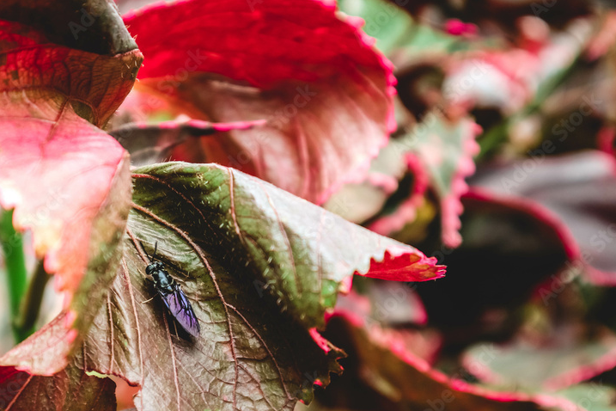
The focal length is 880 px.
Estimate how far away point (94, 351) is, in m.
0.141
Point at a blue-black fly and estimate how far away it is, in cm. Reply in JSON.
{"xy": [173, 295], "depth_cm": 15.4}
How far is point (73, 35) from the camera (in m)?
0.143
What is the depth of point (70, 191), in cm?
12.6
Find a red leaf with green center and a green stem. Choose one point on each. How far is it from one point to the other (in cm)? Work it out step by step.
Red leaf with green center: at (232, 297), depth: about 15.5 cm
Green stem: at (15, 269), depth: about 20.7 cm
Gap in the image plane: about 5.0 cm
Depth gap = 20.7 - 15.5 = 5.2 cm
Total distance = sqrt(gap in the image plane^2 + depth gap^2) = sqrt(5.0^2 + 5.2^2) = 7.2 cm
